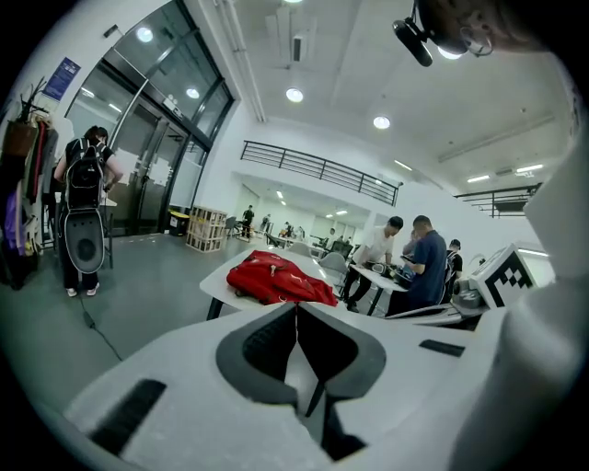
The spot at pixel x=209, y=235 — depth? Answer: Roughly 8 ft.
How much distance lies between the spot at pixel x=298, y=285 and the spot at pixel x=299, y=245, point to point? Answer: Roughly 5 ft.
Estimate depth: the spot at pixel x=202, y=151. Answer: Roughly 10 ft.
